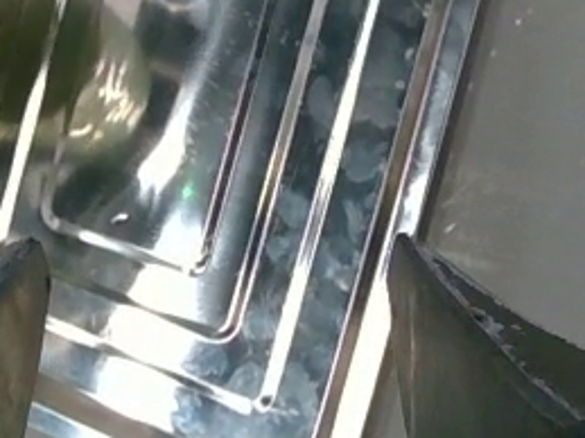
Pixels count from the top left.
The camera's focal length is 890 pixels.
Prompt: How far away from the viewer does the surface at x=518, y=353 sit? Roughly is fine.
Response: I'd estimate 99 mm.

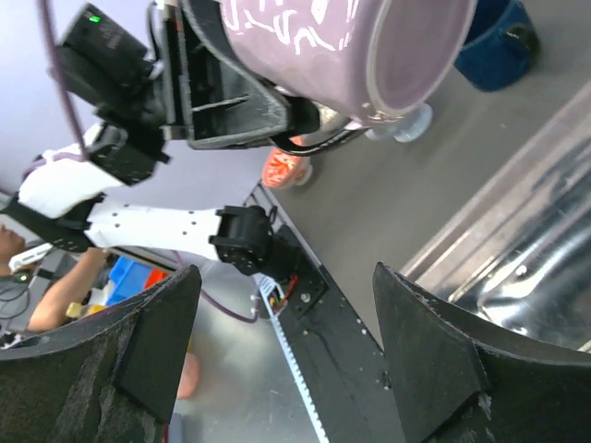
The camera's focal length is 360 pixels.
Prompt: How far away from the viewer does the surface at x=126, y=74 sit? Roughly is fine.
Response: I'd estimate 283 mm.

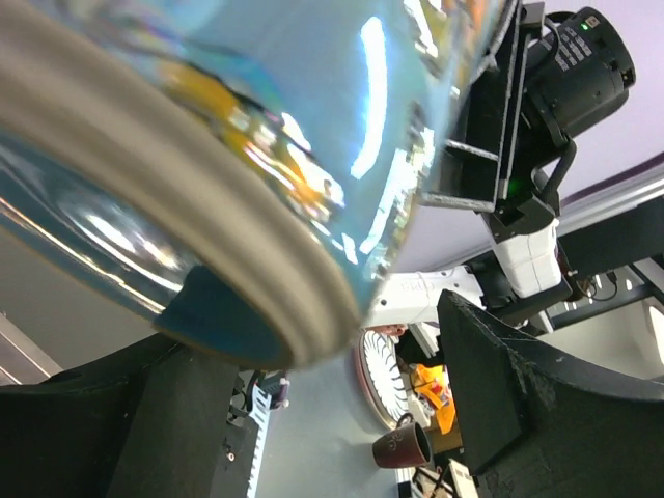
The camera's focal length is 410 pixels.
Prompt: How far away from the viewer does the surface at x=565, y=453 sit? Roughly is fine.
Response: I'd estimate 64 mm.

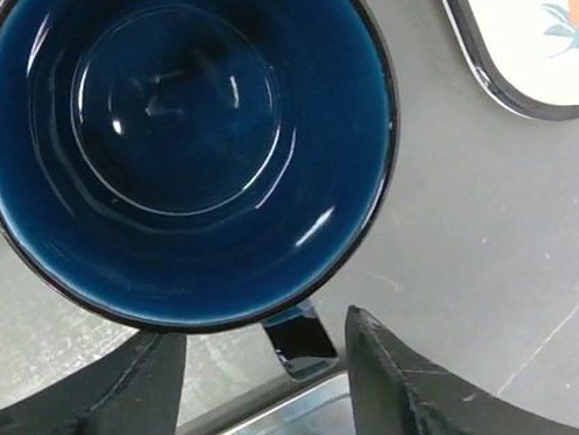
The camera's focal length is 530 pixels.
Prompt: How far away from the viewer does the surface at x=541, y=83 sit? Roughly is fine.
Response: I'd estimate 212 mm.

